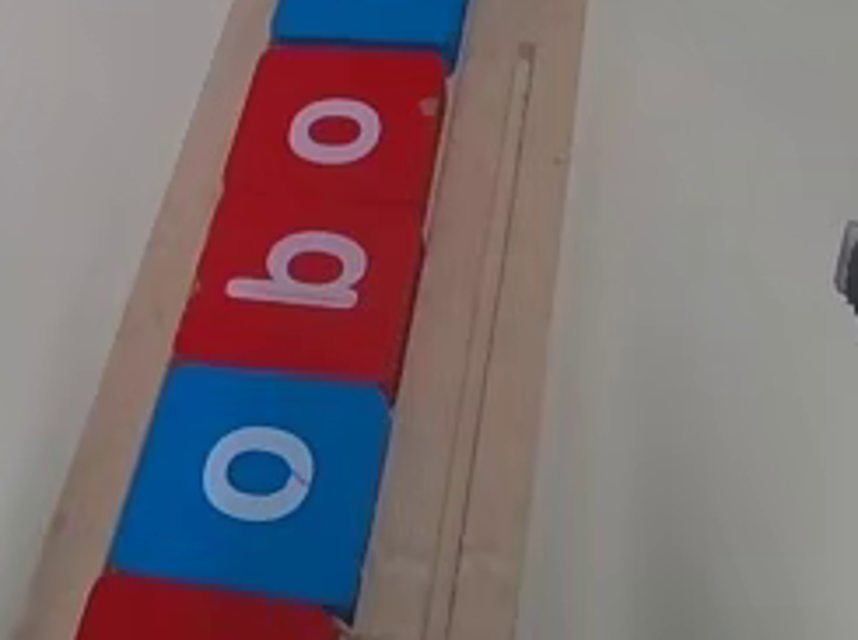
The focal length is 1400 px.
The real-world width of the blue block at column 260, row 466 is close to 3.1 centimetres.
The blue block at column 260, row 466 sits 17.6 centimetres from the camera.
